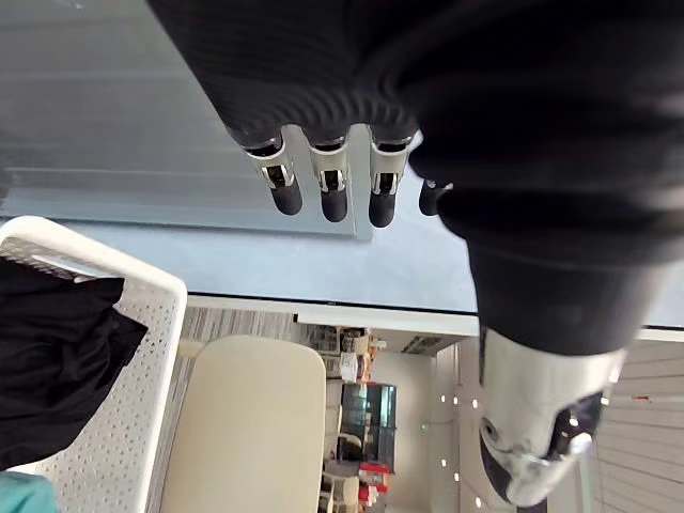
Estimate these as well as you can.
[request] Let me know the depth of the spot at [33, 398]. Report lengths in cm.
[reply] From the viewpoint of this photo, the spot at [33, 398] is 26.4 cm away.
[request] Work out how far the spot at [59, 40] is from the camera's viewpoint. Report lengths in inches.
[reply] Relative to the camera, the spot at [59, 40] sits at a depth of 7.1 in.
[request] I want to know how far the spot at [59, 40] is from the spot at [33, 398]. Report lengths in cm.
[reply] distance from the spot at [59, 40] to the spot at [33, 398] is roughly 26.9 cm
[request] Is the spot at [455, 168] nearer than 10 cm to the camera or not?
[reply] Yes
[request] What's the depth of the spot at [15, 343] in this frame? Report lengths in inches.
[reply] Measured from the camera, the spot at [15, 343] is 10.2 in away.
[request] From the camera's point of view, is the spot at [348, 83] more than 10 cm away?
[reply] No
